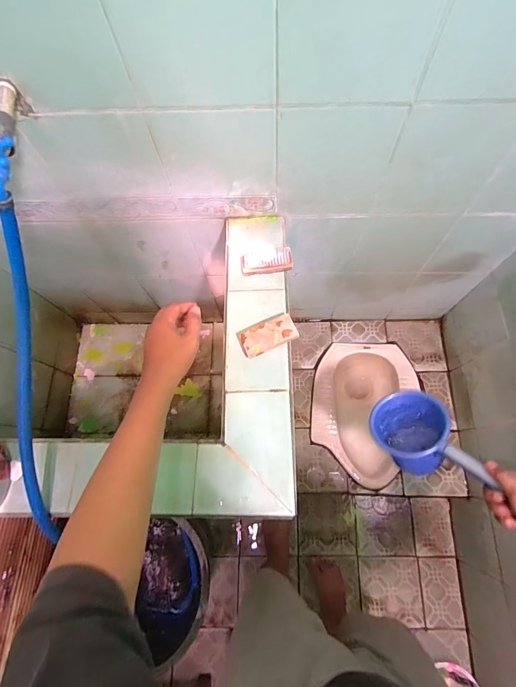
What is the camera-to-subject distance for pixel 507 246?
35.09 inches

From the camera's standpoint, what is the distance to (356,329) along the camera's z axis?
131.6cm

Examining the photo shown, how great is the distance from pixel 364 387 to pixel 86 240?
1.033m

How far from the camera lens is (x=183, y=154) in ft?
2.033

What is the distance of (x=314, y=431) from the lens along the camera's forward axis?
121.1 centimetres

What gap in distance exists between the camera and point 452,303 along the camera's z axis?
1182 mm

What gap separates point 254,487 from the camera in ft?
1.957

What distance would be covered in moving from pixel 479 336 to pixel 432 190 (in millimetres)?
556

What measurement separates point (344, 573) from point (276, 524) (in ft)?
0.981

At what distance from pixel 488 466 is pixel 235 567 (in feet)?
3.561

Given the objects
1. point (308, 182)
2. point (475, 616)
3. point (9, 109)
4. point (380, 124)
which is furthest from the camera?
point (475, 616)

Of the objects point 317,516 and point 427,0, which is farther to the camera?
point 317,516

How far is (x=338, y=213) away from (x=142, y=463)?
25.16 inches

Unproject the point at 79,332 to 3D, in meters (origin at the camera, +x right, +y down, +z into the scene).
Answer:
(-0.701, -0.044, 1.402)

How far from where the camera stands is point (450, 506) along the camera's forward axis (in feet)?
4.049

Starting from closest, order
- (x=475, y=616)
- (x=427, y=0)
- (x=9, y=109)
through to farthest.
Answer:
(x=427, y=0) → (x=9, y=109) → (x=475, y=616)

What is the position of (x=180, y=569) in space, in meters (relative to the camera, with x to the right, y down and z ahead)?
(-0.231, 0.675, 1.072)

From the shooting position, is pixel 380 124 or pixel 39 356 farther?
pixel 39 356

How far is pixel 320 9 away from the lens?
1.373 feet

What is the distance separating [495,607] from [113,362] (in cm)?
148.5

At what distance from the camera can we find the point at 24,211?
29.65 inches

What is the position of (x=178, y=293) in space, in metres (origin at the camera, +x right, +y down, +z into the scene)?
(-0.255, -0.164, 1.131)

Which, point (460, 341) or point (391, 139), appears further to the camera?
point (460, 341)
